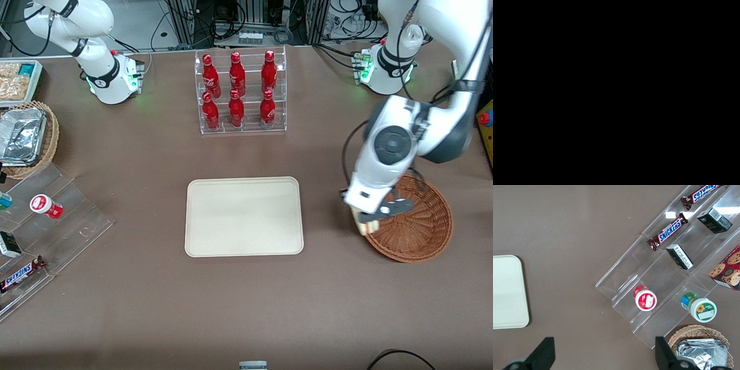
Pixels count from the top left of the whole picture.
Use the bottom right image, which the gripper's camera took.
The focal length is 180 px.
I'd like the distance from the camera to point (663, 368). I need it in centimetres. 11.7
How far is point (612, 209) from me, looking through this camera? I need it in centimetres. 56.1
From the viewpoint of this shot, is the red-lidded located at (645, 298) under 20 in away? yep
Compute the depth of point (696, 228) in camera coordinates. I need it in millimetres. 561
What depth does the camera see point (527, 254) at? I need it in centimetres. 58.8
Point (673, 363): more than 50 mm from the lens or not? yep
